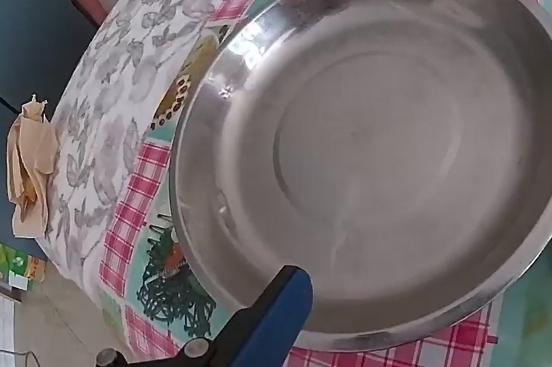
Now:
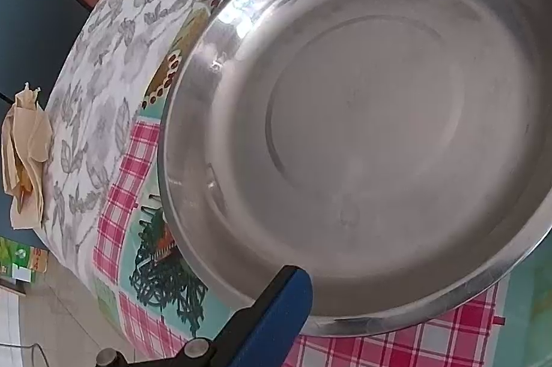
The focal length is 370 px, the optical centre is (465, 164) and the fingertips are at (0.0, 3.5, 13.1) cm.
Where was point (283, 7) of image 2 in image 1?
[291, 40]
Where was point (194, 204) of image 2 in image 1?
[204, 225]
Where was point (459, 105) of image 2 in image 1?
[457, 138]
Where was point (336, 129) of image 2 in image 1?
[340, 159]
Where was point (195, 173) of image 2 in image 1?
[205, 196]
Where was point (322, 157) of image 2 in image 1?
[327, 184]
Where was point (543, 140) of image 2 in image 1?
[534, 171]
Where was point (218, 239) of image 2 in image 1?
[228, 258]
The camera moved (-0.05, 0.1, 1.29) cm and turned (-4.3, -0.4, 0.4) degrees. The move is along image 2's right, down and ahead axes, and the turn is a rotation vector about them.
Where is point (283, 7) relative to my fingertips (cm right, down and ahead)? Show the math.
In image 1: (291, 40)
Lens distortion: too large to triangulate
Depth ≈ 20.8 cm
Right of the camera ≈ -12.1 cm
Down from the camera ≈ -10.4 cm
Offset = (right, down, depth) - fingertips = (-12.1, -10.4, 20.8) - (0.0, 3.5, 13.1) = (-12.1, -13.9, 7.7) cm
Between the fingers? no
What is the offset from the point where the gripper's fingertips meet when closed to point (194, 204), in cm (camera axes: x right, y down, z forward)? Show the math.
In image 1: (204, 225)
Lens distortion: too large to triangulate
Depth ≈ 15.6 cm
Right of the camera ≈ -14.3 cm
Down from the camera ≈ 2.1 cm
Offset = (right, down, depth) - fingertips = (-14.3, 2.1, 15.6) - (0.0, 3.5, 13.1) = (-14.3, -1.4, 2.5) cm
Between the fingers? no
